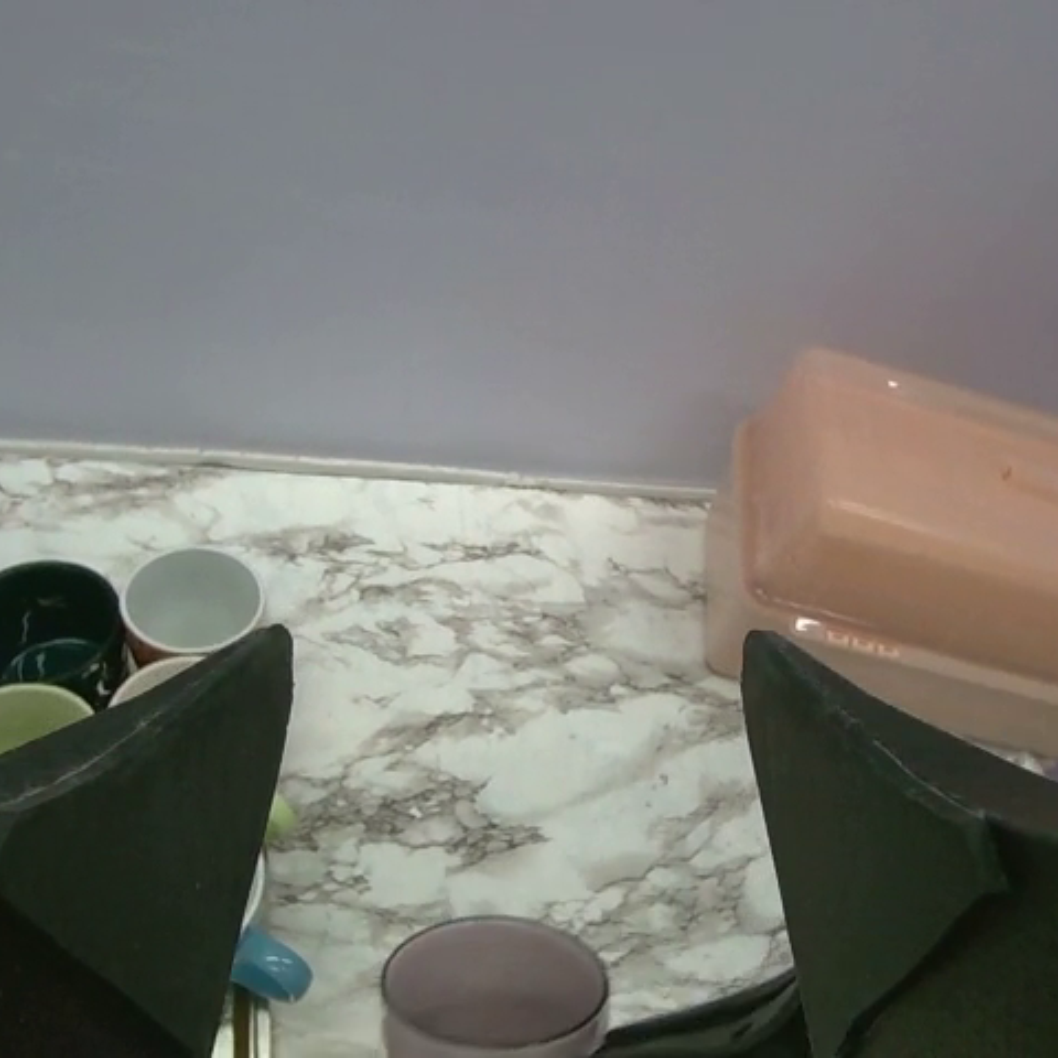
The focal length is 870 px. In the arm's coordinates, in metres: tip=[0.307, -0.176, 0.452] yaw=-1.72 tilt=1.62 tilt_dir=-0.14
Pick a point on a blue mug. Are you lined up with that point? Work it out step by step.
Blue mug: pixel (272, 970)
Spot straight below the gripper: below the image
Gap right in the image ≈ -0.039 m
Gap up in the image ≈ 0.043 m
Image right, in the arm's axes = (cos(yaw), sin(yaw)) = (cos(-1.72), sin(-1.72)) = (-0.149, -0.989)
Image up, in the arm's axes = (-sin(yaw), cos(yaw)) = (0.989, -0.149)
Move = gap right × image right + gap up × image up = -0.039 × (-0.149, -0.989) + 0.043 × (0.989, -0.149) = (0.048, 0.032) m
Goal = tip + move = (0.307, -0.176) + (0.048, 0.032) = (0.355, -0.144) m
Distance to move = √(0.048² + 0.032²) = 0.058 m
Lined up (within 0.02 m)? 0.058 ≥ 0.02, so no
